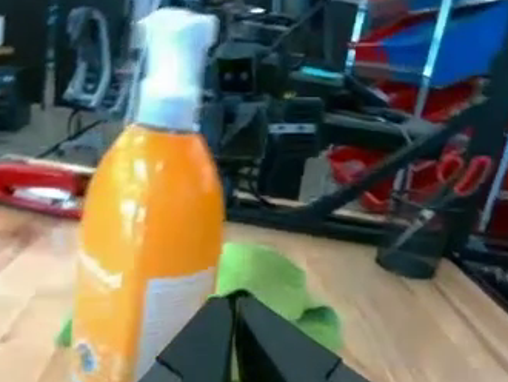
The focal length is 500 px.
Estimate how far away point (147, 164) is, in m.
0.28
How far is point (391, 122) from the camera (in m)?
1.35
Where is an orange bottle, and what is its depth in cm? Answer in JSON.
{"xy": [150, 241], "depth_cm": 27.8}
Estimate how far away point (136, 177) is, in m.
0.28
